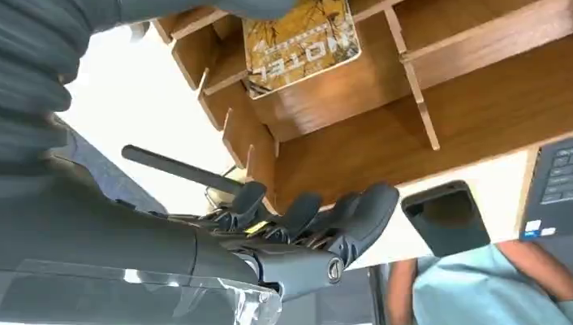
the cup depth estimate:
No cup in this image.
the card camera range:
15 centimeters.
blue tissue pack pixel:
Not in the image.
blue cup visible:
False.
